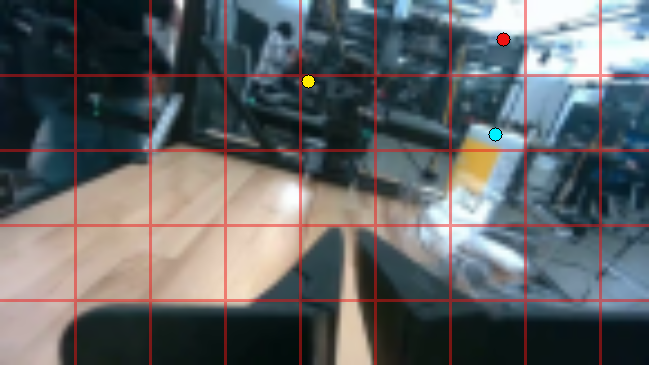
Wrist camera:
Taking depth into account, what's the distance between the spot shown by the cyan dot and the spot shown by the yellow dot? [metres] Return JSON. {"estimate_m": 0.37}
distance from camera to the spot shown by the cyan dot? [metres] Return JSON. {"estimate_m": 0.62}
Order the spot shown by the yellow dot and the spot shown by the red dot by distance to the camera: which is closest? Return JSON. {"estimate": "spot shown by the yellow dot"}
